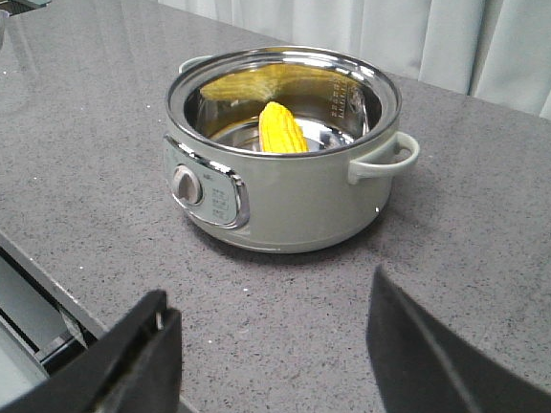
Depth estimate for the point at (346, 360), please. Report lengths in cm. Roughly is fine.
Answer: About 40 cm.
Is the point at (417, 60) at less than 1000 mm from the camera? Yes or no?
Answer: Yes.
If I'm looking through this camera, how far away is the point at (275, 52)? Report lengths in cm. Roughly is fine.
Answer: About 56 cm.
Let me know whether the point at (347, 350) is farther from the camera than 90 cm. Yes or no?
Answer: No.
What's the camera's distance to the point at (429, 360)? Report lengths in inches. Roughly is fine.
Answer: About 3 in.
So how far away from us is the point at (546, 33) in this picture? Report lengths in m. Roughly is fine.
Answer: About 0.65 m.
